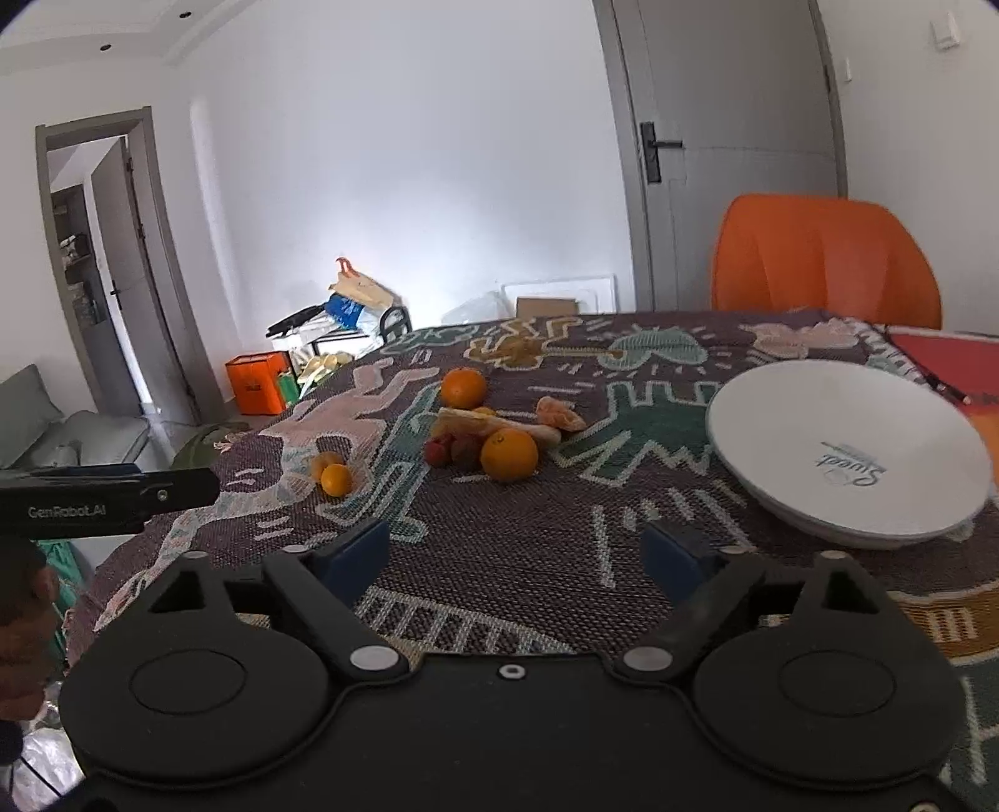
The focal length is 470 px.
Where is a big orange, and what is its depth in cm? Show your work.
Position in the image: (507, 458)
Edge pixels: (481, 463), (536, 446)
Size in the image = sqrt((536 - 481)**2 + (463 - 446)**2) = 58 px
Actual size ~ 3.8 cm
Distance from the camera = focal length * actual size / size in the image = 470 * 3.8 / 58 = 30.8 cm
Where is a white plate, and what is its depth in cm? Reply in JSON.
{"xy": [861, 458], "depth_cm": 25.5}
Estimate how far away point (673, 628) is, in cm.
6.3
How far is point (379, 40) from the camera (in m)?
1.461
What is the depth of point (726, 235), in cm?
71.2
